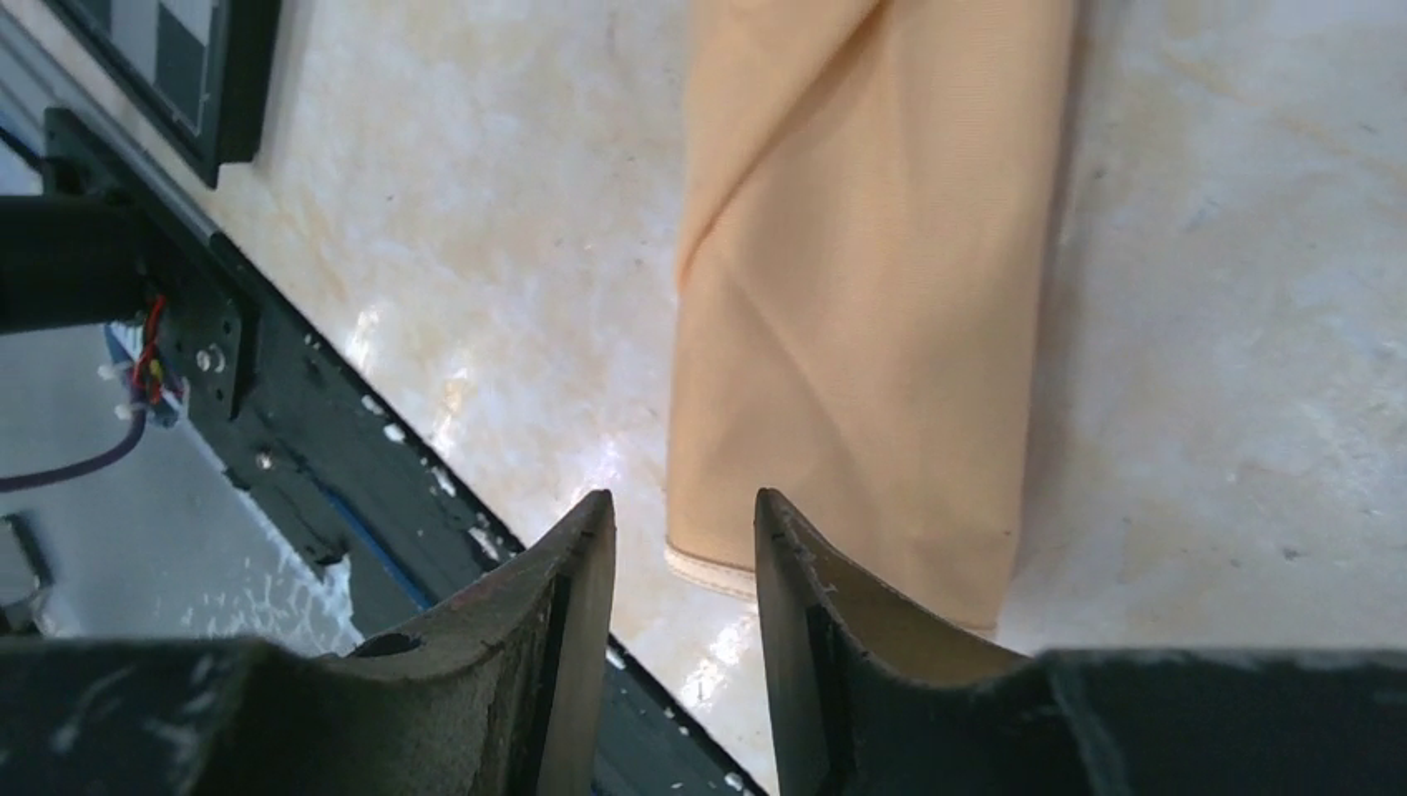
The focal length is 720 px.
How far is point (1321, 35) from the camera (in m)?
0.12
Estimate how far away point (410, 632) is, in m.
0.08
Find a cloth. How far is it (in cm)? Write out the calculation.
Position in the image: (871, 108)
Edges: (679, 277), (1034, 316)
Size in the image = sqrt((1034 - 679)**2 + (316 - 277)**2) = 357 px
Physical size ~ 7.7 cm
Depth = focal length * physical size / size in the image = 720 * 7.7 / 357 = 15.5 cm
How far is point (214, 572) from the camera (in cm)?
41.7
